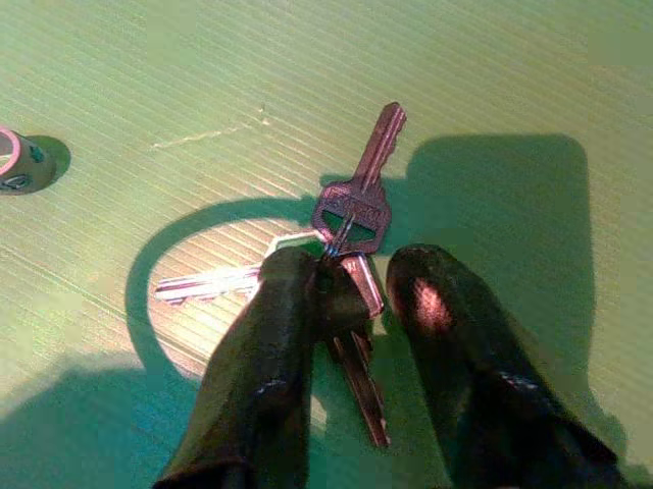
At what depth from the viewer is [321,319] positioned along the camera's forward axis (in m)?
0.104

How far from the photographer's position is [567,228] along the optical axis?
11.3 cm

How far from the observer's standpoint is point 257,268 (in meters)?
0.111

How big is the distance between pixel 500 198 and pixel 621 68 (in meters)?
0.055

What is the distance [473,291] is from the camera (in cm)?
8.0

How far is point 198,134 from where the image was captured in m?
0.119

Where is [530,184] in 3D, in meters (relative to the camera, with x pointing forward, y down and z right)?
(0.115, -0.015, 0.057)

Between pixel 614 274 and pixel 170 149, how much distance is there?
5.00 inches

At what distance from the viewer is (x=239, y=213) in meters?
0.115

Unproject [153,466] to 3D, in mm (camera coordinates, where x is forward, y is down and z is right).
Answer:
(104, 57, -43)

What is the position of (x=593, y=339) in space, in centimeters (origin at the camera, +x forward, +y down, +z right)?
(10.8, 2.6, 7.0)

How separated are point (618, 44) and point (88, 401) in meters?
0.179

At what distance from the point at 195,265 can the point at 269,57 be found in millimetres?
64

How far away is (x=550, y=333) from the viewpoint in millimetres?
108

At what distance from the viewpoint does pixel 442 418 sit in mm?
81

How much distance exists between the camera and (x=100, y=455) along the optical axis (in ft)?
0.343

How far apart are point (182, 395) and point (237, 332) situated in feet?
0.155

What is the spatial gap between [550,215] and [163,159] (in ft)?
0.358
